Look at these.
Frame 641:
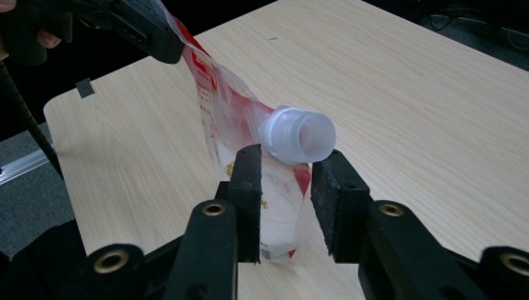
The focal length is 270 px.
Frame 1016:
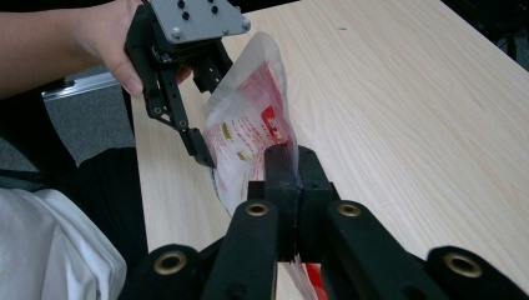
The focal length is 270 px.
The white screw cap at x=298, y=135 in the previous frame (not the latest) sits 81 mm from the camera.
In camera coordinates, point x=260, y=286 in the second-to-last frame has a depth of 245 mm.
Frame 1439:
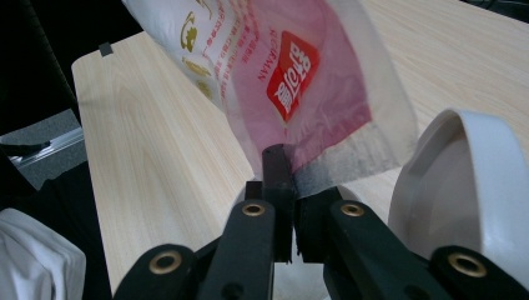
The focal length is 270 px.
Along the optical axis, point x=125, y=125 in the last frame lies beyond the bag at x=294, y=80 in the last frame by 272 mm.
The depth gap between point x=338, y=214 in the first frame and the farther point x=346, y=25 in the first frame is 408 mm.
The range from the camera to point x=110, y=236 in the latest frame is 269 mm.
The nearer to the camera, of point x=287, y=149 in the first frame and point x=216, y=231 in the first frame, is point x=216, y=231 in the first frame.
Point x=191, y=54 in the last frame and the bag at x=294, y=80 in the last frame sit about 100 mm from each other.
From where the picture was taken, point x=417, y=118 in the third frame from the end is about 347 mm away.
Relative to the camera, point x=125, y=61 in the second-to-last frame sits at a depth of 214 mm.
